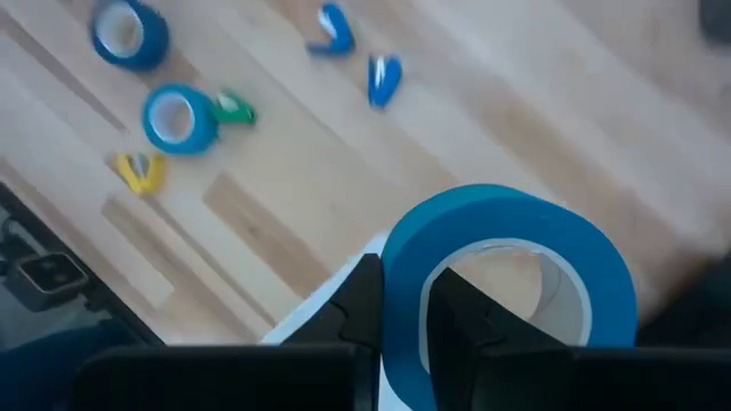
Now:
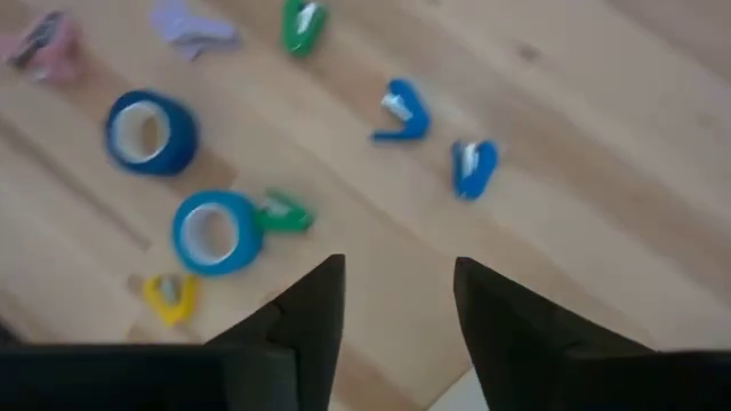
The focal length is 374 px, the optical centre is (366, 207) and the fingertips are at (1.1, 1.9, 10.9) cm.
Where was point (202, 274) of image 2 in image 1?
[165, 151]
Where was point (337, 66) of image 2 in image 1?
out of view
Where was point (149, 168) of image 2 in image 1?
[125, 63]
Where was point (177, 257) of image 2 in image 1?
[144, 134]
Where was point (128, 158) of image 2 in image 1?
[109, 54]
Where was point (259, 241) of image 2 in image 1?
[214, 130]
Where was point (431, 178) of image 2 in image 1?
[352, 87]
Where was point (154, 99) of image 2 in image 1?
[132, 4]
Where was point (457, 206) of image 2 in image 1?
[369, 111]
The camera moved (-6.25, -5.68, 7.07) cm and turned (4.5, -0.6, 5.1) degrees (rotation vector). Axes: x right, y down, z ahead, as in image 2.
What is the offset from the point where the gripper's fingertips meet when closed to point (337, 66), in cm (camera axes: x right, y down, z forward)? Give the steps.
Same point in image 1: out of view, so can't triangulate
Depth ≈ 26.9 cm
Right of the camera = (x − centre x) × depth ÷ focal length = (337 − 366) × 26.9 ÷ 374 = -2.1 cm
Down from the camera = (y − centre y) × depth ÷ focal length = (66 − 207) × 26.9 ÷ 374 = -10.1 cm
Offset = (right, down, depth) − fingertips = (-2.1, -10.1, 26.9) − (1.1, 1.9, 10.9) = (-3.2, -12.0, 16.0) cm
Would the fingertips close on that exact spot? no
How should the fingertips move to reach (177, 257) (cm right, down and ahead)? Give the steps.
Same point in image 1: (144, 134)
Lens distortion: small
Without the rotation = (144, 134) rotated by (-4.5, 0.6, -5.1) degrees = (147, 184)
Shift in y = 184 − 257 = -73 px
Pixels from centre = 184 − 207 = -23 px
Depth = (focal length × move down − pixels from centre × move ahead) ÷ shift = (374 × (-5.68) − (-23) × 7.07) ÷ (-73) = (-2124.32 − (-162.61)) ÷ (-73) = -1961.71 ÷ (-73) = 26.9 cm
Right of the camera = (x − centre x) × depth ÷ focal length = (177 − 366) × 26.9 ÷ 374 = -13.6 cm
Down from the camera = (y − centre y) × depth ÷ focal length = (257 − 207) × 26.9 ÷ 374 = 3.6 cm
Offset = (right, down, depth) − fingertips = (-13.6, 3.6, 26.9) − (1.1, 1.9, 10.9) = (-14.7, 1.7, 16.0) cm
Would the fingertips close on that exact spot? no
